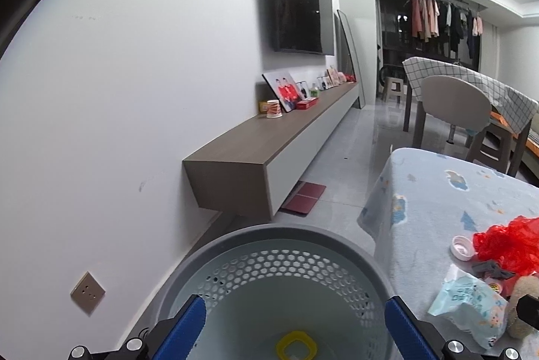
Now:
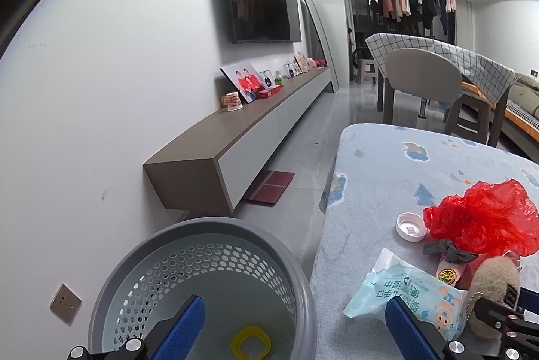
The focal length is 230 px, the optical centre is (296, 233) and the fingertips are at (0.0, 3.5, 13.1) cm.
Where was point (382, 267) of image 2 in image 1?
[452, 278]
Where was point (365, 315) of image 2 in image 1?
[445, 313]
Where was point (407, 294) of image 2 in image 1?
[475, 298]
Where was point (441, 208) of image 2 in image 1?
[489, 234]
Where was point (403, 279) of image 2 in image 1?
[472, 287]
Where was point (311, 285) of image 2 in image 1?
[395, 292]
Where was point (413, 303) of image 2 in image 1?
[478, 305]
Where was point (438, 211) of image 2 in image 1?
[487, 236]
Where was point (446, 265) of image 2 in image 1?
[491, 280]
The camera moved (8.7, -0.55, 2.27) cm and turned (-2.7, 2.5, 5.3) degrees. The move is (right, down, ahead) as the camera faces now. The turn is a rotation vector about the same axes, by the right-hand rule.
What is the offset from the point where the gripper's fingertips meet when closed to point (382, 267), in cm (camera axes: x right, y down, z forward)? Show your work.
In image 1: (452, 278)
Lens distortion: too large to triangulate
Estimated depth ≈ 19.2 cm
Right of the camera ≈ 7.6 cm
Down from the camera ≈ 3.0 cm
Offset = (right, down, depth) - fingertips = (7.6, 3.0, 19.2) - (0.0, 3.5, 13.1) = (7.6, -0.5, 6.1) cm
Between the fingers? no
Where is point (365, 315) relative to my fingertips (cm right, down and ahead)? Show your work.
In image 1: (445, 313)
Lens distortion: too large to triangulate
Estimated depth ≈ 16.4 cm
Right of the camera ≈ 5.3 cm
Down from the camera ≈ 6.3 cm
Offset = (right, down, depth) - fingertips = (5.3, 6.3, 16.4) - (0.0, 3.5, 13.1) = (5.3, 2.8, 3.3) cm
Between the fingers? no
